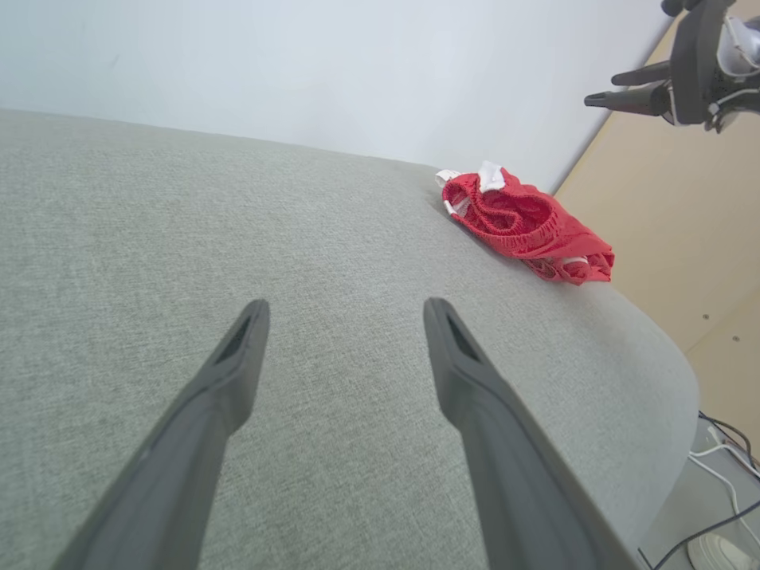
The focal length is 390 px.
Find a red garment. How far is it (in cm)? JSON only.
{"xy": [514, 216], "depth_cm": 36.2}
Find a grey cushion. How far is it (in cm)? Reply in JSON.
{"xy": [60, 245], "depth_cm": 17.5}
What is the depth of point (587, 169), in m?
1.13
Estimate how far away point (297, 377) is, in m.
0.18
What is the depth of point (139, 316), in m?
0.16
